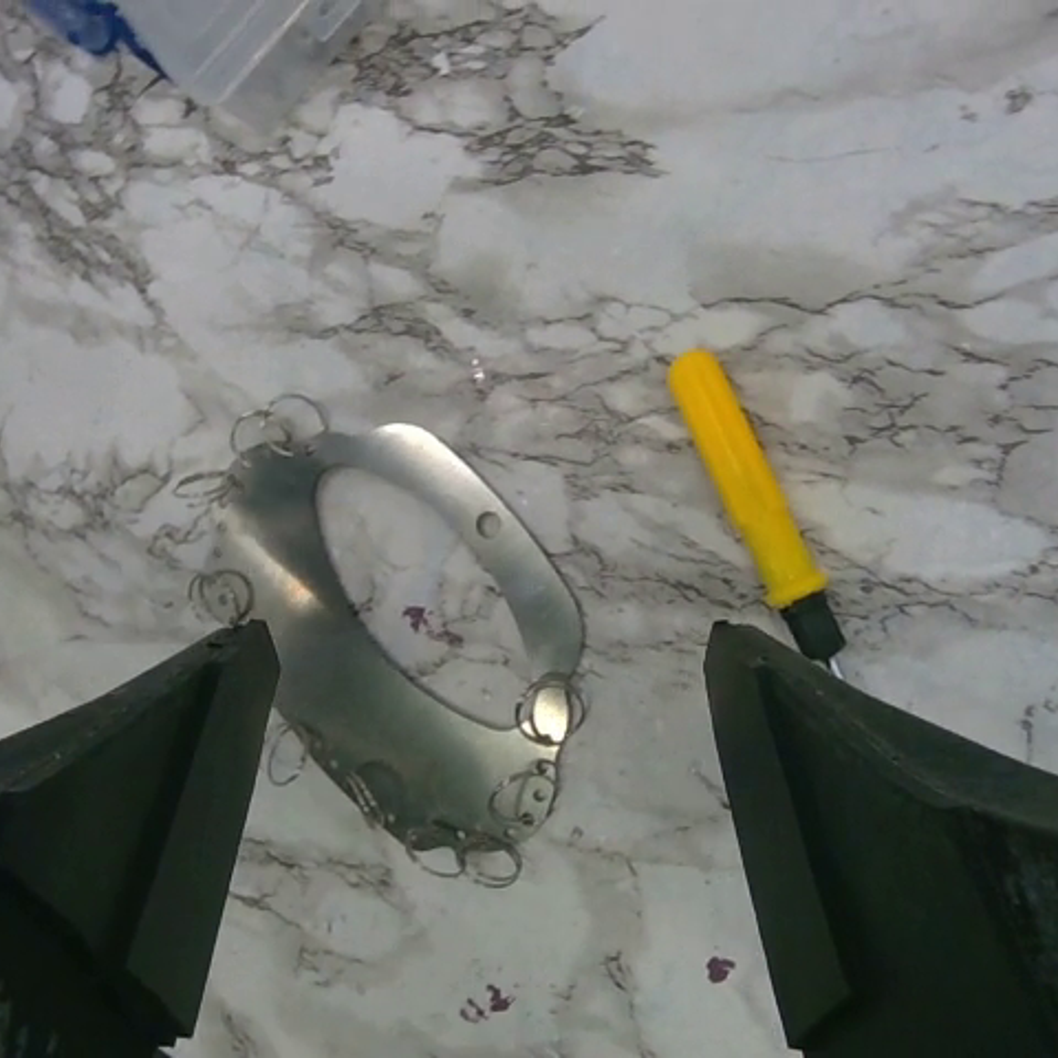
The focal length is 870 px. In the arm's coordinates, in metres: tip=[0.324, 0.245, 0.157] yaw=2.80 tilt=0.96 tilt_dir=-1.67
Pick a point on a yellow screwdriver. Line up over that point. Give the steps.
Yellow screwdriver: pixel (724, 439)
Spot straight below the gripper: (645, 614)
Offset right in the image ≈ 0.029 m
Offset up in the image ≈ 0.052 m
Image right, in the arm's axes = (cos(yaw), sin(yaw)) = (cos(2.80), sin(2.80)) = (-0.942, 0.335)
Image up, in the arm's axes = (-sin(yaw), cos(yaw)) = (-0.335, -0.942)
Move = offset right · image right + offset up · image up = 0.029 · (-0.942, 0.335) + 0.052 · (-0.335, -0.942) = (-0.045, -0.039) m
New position = tip + move = (0.324, 0.245) + (-0.045, -0.039) = (0.279, 0.206) m
Distance to move = √((-0.045)² + (-0.039)²) = 0.060 m
Already lined up (within 0.02 m)? 0.060 ≥ 0.02, so no
